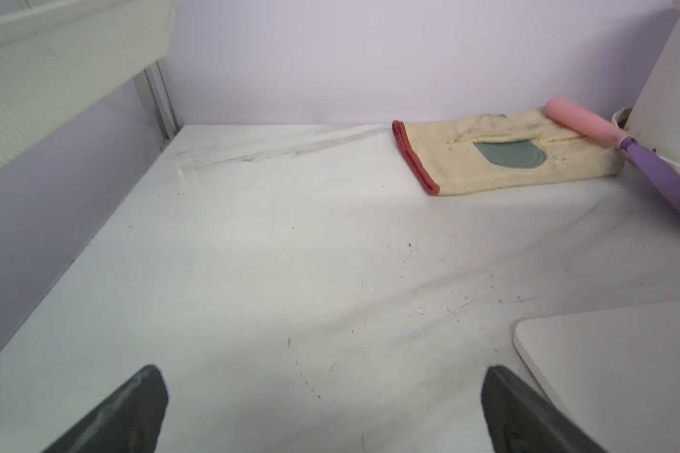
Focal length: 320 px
Is the trowel leftward or rightward of the gripper?
Right.
Still short of the glove after the jaws advance 100 mm straight ahead? (yes/no)
Yes.
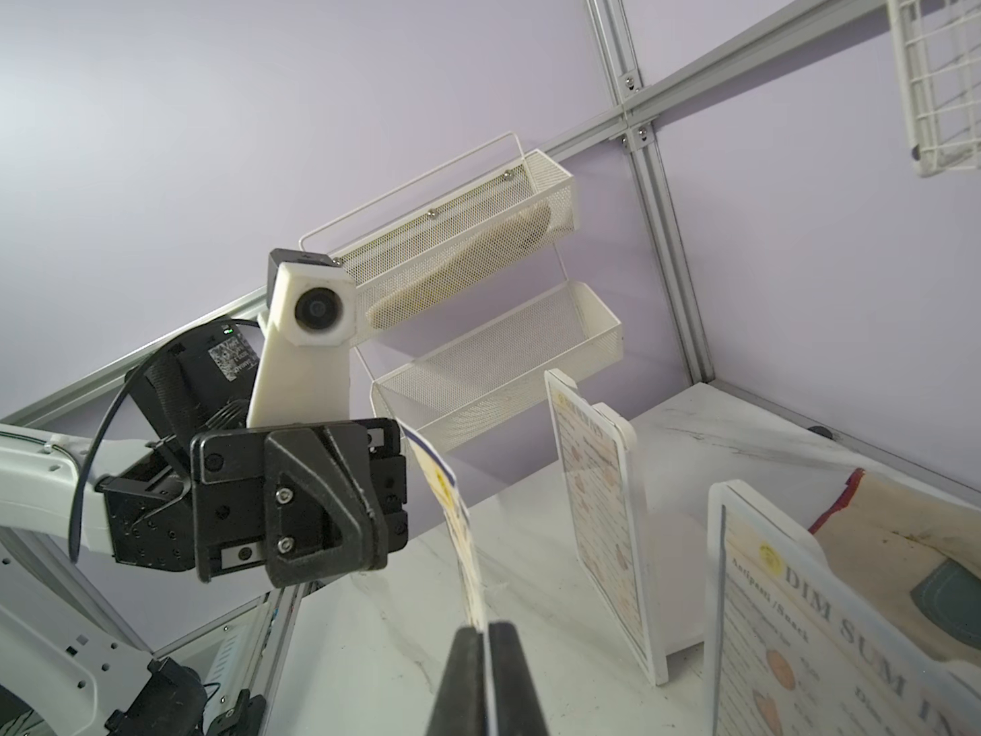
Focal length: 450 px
Is the oven mitt leftward or rightward of the gripper?
Right.
Still short of the oven mitt after the jaws advance 400 mm straight ahead? (yes/no)
No.
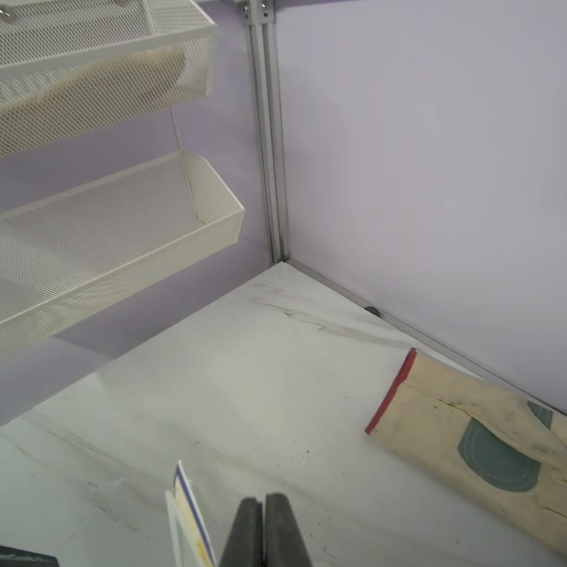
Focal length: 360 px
Is the cream work glove located at (x=472, y=426) leftward or rightward of the gripper?
Right.
Still short of the cream work glove located at (x=472, y=426) after the jaws advance 100 mm straight ahead? (yes/no)
Yes.
